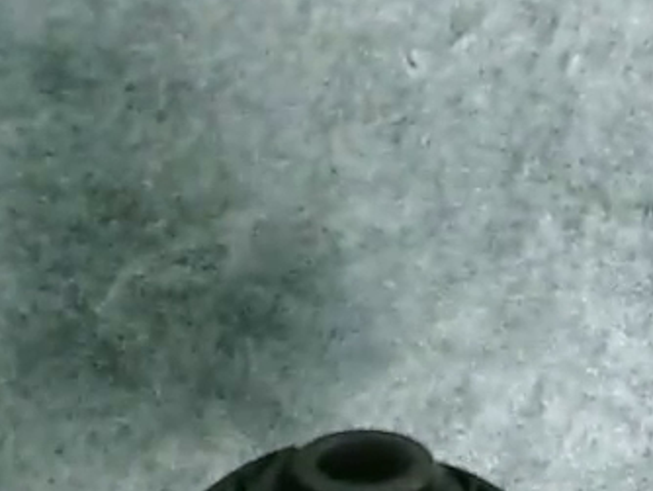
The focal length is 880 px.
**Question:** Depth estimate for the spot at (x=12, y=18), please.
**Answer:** approximately 20 cm

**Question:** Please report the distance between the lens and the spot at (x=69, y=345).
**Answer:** approximately 18 cm

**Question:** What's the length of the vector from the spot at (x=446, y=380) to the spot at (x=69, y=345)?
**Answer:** approximately 7 cm

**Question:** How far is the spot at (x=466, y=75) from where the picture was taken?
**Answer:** approximately 19 cm

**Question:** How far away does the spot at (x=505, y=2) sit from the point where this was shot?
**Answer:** approximately 20 cm

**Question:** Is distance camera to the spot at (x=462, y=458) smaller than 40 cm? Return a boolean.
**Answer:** true

